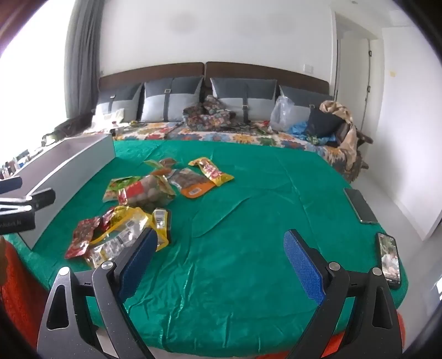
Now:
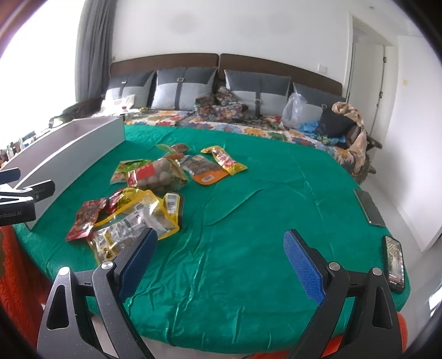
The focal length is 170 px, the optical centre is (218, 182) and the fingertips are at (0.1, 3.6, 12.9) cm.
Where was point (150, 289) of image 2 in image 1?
[144, 300]
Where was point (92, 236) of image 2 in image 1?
[89, 254]
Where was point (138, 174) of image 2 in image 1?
[128, 192]
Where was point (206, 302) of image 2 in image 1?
[196, 310]
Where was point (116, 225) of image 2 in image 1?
[110, 242]
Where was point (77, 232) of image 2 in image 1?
[74, 251]
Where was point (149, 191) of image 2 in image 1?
[139, 208]
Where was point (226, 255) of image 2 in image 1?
[215, 265]
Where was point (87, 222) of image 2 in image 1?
[83, 241]
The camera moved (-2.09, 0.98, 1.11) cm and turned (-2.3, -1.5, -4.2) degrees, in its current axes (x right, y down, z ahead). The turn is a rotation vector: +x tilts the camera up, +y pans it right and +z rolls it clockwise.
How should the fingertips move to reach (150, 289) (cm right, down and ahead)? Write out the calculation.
Match in image 1: (144, 300)
Lens distortion: too large to triangulate
Depth: about 17.7 cm
Right of the camera: about -8.8 cm
Down from the camera: about 14.1 cm
Offset = (right, down, depth) - fingertips = (-8.8, 14.1, 17.7) - (0.1, 3.6, 12.9) = (-8.9, 10.5, 4.8) cm
Between the fingers? no
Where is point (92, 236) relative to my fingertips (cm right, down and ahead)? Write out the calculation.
Match in image 1: (89, 254)
Lens distortion: too large to triangulate
Depth: about 20.6 cm
Right of the camera: about -20.0 cm
Down from the camera: about 8.7 cm
Offset = (right, down, depth) - fingertips = (-20.0, 8.7, 20.6) - (0.1, 3.6, 12.9) = (-20.1, 5.1, 7.7) cm
Between the fingers? no
